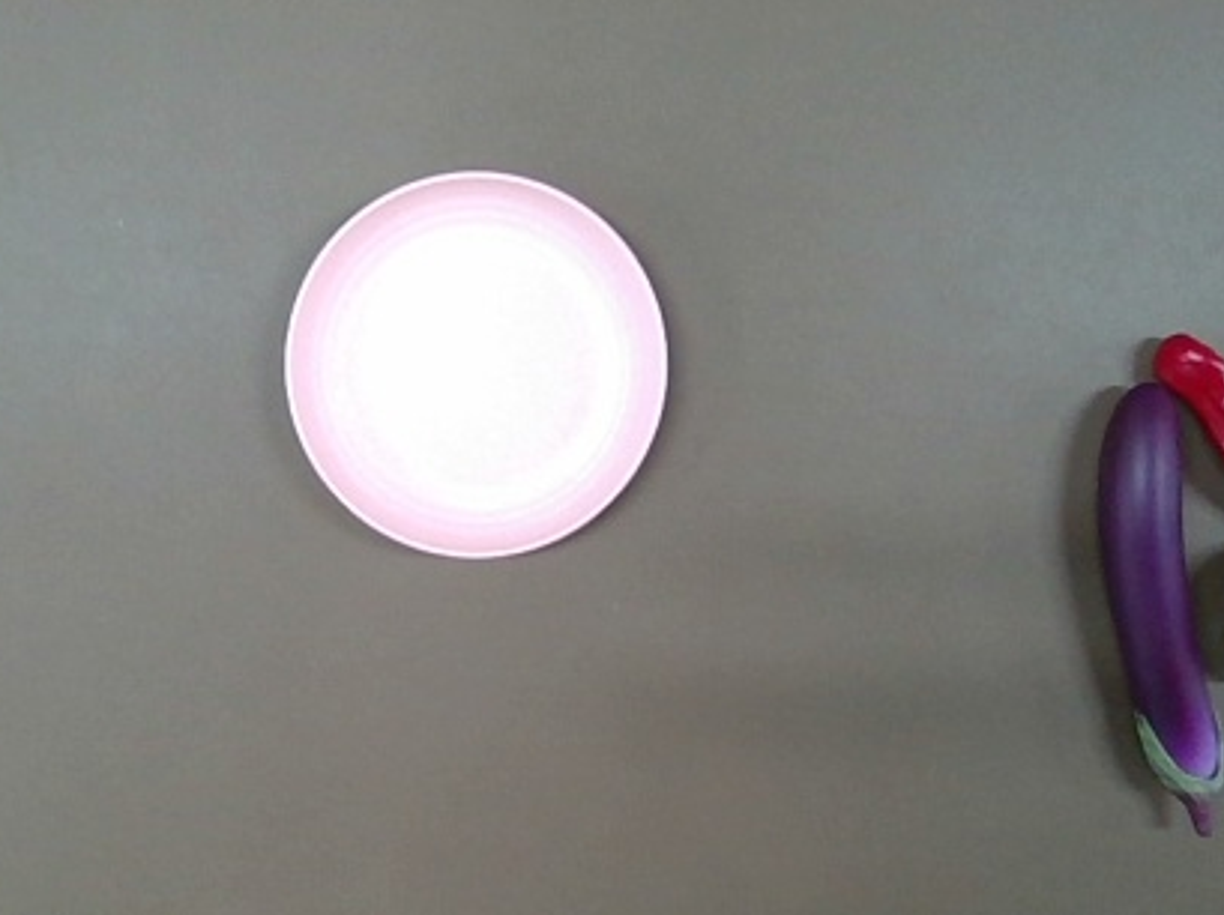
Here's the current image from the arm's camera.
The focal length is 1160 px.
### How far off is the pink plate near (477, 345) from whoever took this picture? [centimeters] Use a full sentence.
The range from the camera to the pink plate near (477, 345) is 61.9 cm.

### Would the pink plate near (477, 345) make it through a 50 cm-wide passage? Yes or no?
Yes.

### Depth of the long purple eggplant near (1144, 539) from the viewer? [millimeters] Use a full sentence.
The camera sees the long purple eggplant near (1144, 539) at a depth of 602 mm.

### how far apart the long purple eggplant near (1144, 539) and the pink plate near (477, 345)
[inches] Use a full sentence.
Measured point to point, the long purple eggplant near (1144, 539) and the pink plate near (477, 345) are 14.3 in apart.

